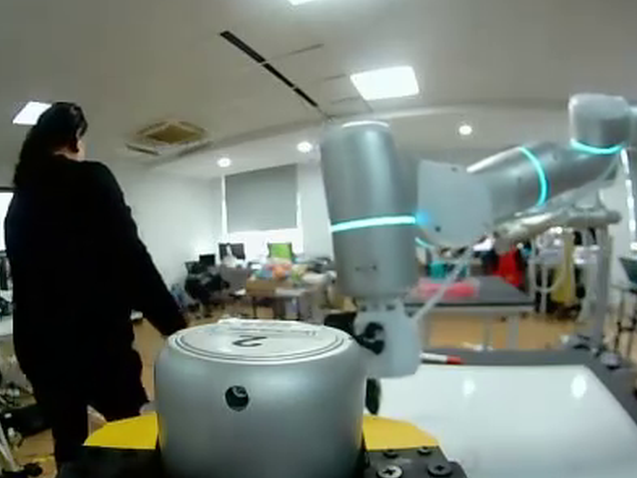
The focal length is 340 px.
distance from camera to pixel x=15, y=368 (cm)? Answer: 172.3 cm.
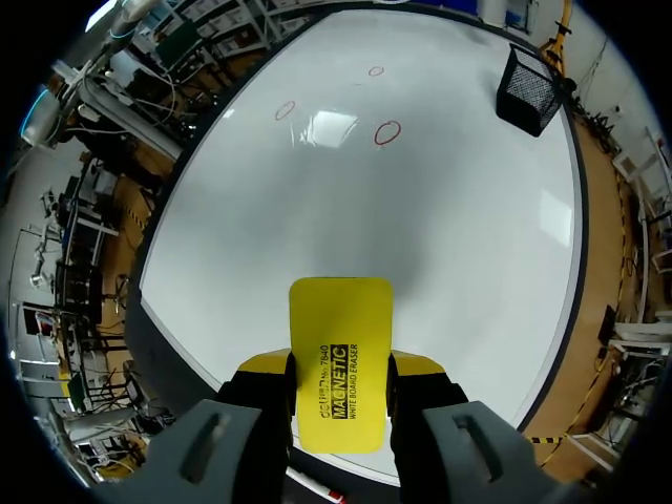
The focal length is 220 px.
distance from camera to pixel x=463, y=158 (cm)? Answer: 19.5 cm.
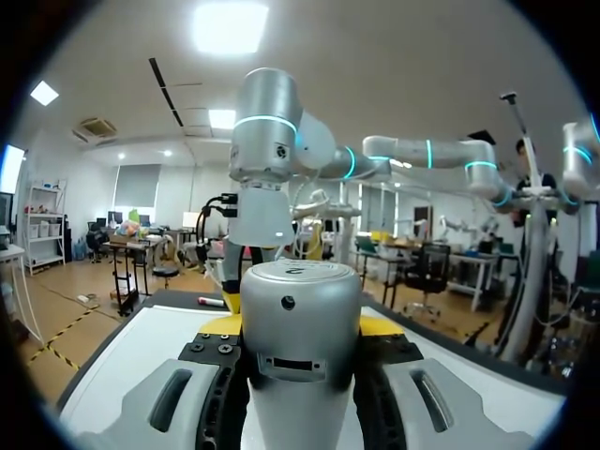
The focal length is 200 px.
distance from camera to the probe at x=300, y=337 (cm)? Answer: 6.6 cm.
